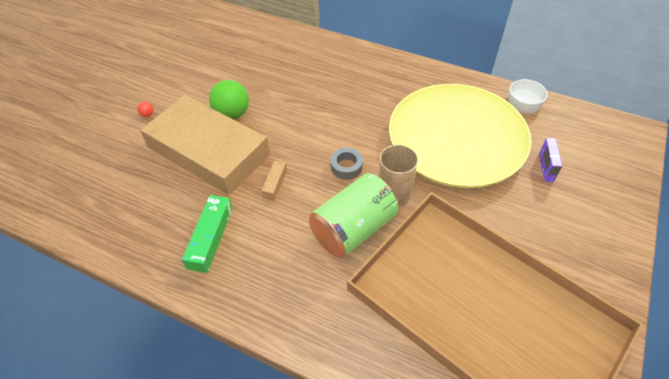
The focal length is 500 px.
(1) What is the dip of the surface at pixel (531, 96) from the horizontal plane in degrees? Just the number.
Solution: 1
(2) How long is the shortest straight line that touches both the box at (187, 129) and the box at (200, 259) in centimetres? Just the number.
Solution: 2.2
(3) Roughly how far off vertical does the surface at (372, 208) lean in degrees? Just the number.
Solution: 51
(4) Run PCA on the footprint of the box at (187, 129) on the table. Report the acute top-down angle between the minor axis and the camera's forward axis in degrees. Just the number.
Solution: 34
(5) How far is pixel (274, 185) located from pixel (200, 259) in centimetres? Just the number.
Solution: 15.9
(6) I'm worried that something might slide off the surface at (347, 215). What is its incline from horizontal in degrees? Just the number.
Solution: 19
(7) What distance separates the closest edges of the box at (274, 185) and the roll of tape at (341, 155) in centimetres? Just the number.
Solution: 7.0
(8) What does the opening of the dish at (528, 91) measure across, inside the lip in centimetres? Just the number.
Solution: 6.0
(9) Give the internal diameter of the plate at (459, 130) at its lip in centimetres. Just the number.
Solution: 21.9
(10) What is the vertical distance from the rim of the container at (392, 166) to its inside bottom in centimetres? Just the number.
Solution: 8.1
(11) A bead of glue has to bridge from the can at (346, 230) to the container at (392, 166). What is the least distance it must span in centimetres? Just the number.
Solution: 0.7
